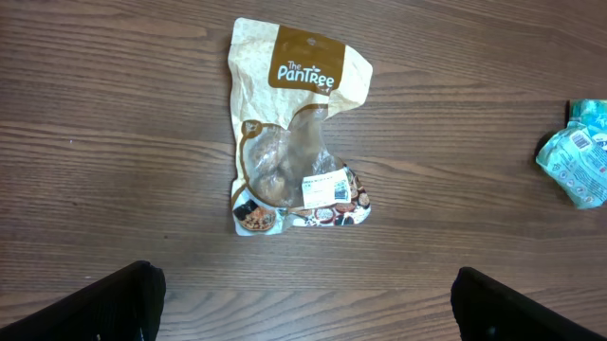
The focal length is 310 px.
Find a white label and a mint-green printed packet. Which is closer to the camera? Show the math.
White label: at (325, 188), depth ≈ 30.6 cm
Mint-green printed packet: at (572, 156), depth ≈ 43.1 cm
Compare the depths: 30.6 < 43.1
Closer to the camera: white label
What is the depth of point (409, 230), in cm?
39.1
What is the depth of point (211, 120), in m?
0.33
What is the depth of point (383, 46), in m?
0.38
